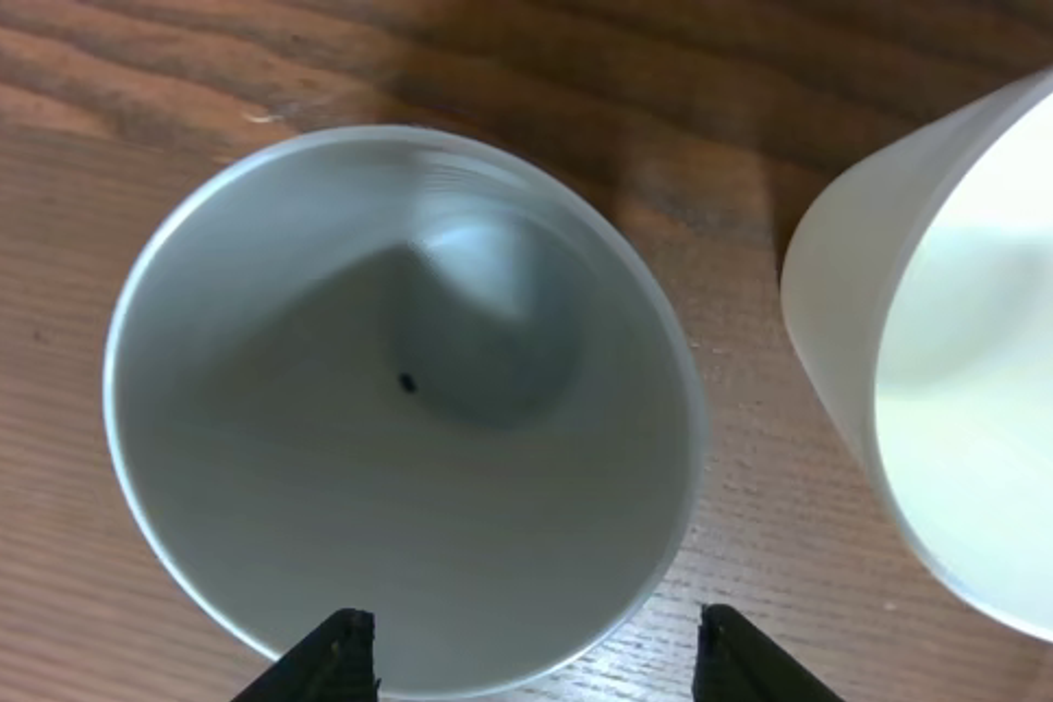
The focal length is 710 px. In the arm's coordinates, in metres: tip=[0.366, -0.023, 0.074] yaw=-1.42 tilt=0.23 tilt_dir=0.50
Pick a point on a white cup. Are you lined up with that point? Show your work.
White cup: at (408, 404)
Spot straight below the gripper: (517, 608)
Gap right in the image ≈ -0.031 m
Gap up in the image ≈ 0.013 m
Image right, in the arm's axes = (cos(yaw), sin(yaw)) = (cos(-1.42), sin(-1.42)) = (0.150, -0.989)
Image up, in the arm's axes = (-sin(yaw), cos(yaw)) = (0.989, 0.150)
Move = gap right × image right + gap up × image up = -0.031 × (0.150, -0.989) + 0.013 × (0.989, 0.150) = (0.008, 0.033) m
Goal = tip + move = (0.366, -0.023) + (0.008, 0.033) = (0.374, 0.010) m
Length of the move = √(0.008² + 0.033²) = 0.034 m
Lined up (within 0.02 m)? 0.034 ≥ 0.02, so no
